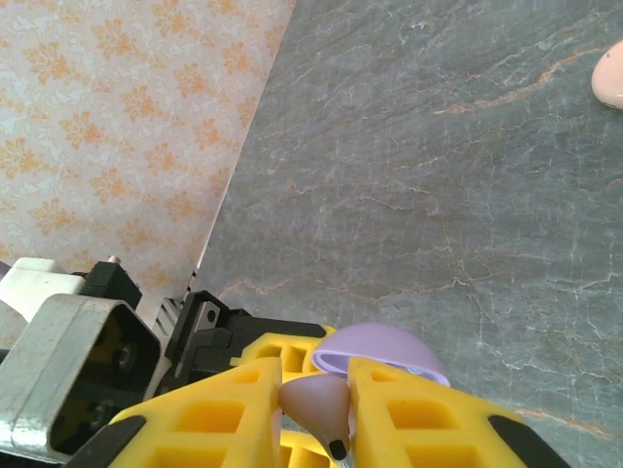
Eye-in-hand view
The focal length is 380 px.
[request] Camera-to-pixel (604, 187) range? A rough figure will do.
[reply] 0.26 m.
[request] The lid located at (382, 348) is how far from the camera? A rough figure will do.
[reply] 0.13 m.
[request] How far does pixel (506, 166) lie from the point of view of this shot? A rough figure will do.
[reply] 0.31 m.
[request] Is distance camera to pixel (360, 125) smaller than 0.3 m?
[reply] No.
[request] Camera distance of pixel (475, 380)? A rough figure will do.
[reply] 0.29 m.
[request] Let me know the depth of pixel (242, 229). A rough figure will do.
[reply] 0.59 m.
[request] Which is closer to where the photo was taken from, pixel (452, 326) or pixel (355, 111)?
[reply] Pixel (452, 326).
